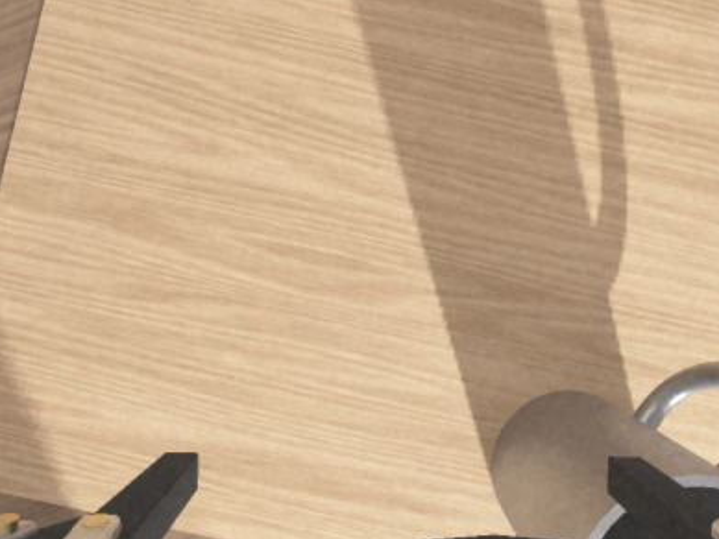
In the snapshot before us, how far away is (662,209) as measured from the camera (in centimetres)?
26.5

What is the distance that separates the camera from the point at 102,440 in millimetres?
270

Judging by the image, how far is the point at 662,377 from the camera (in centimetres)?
26.7

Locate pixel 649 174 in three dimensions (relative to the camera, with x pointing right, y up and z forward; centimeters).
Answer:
(12.8, 4.2, 26.5)

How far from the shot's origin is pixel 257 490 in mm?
270

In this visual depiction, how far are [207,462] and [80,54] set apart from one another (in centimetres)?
18.5

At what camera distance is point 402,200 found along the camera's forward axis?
267 mm

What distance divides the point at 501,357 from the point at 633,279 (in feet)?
0.221

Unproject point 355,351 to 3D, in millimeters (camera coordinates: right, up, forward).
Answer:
(-1, -36, 268)

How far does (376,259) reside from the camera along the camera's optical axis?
26.7 centimetres

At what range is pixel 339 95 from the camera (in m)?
0.266

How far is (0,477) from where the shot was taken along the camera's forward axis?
0.889 ft

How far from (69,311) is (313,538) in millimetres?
143
